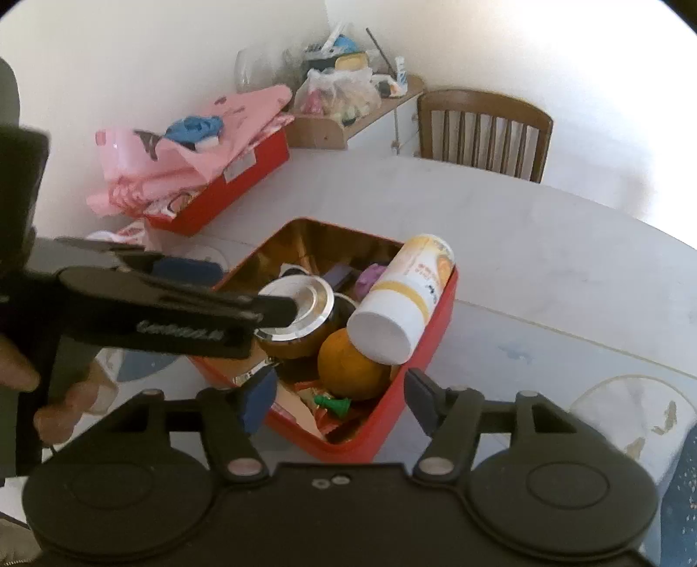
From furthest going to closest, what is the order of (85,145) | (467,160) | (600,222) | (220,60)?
(467,160)
(220,60)
(85,145)
(600,222)

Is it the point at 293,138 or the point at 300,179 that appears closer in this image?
the point at 300,179

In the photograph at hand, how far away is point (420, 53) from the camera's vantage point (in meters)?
0.856

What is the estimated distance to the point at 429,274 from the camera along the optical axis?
216mm

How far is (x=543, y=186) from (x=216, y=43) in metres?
0.748

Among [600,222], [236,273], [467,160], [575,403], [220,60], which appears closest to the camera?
[575,403]

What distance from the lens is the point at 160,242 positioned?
47.6cm

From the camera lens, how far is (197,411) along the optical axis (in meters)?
0.078

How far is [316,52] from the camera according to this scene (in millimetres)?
723

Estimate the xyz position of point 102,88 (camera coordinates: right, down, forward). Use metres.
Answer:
(-0.441, -0.384, 0.378)

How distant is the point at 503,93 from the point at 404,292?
3.410 feet

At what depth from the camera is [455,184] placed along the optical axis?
0.466 metres

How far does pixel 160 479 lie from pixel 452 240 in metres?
0.383

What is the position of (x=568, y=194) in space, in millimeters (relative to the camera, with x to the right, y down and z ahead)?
(375, -168, 420)

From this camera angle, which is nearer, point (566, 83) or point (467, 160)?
point (566, 83)

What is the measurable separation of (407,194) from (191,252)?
33.1cm

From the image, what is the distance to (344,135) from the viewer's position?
599mm

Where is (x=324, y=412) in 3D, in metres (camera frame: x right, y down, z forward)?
(-0.012, 0.082, 0.220)

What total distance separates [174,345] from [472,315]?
10.42 inches

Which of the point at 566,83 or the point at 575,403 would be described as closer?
the point at 575,403

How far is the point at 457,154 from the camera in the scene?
101.3cm

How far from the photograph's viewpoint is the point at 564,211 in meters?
0.390

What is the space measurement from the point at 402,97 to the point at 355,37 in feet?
1.242
